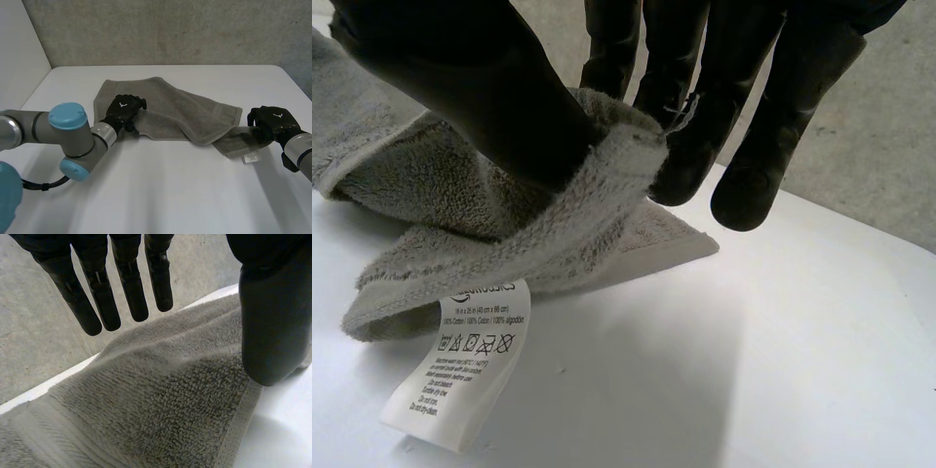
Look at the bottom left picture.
[request] Report the depth value at the spot at pixel (x=61, y=342).
[reply] ~52.0 centimetres
[request] Taking depth into account, what's the distance between the spot at pixel (x=1, y=281) and the spot at pixel (x=150, y=314)?
[reply] ~41.4 centimetres
[request] Less than 77 centimetres from the camera: is that where the spot at pixel (x=66, y=319) is?
[reply] yes
[request] Distance of the spot at pixel (x=66, y=319) relative to the spot at pixel (x=61, y=342)?
[reply] ~6.6 centimetres
[request] Which is nearer in depth, the spot at pixel (x=214, y=281) or the spot at pixel (x=150, y=314)?
[reply] the spot at pixel (x=150, y=314)
[request] The spot at pixel (x=224, y=278) — depth?
[reply] ~90.4 centimetres
[request] What's the range from the camera to the spot at pixel (x=1, y=281)?
[reply] ~44.4 centimetres
[request] How far does the camera sit from the spot at pixel (x=123, y=318)?
[reply] ~62.0 centimetres
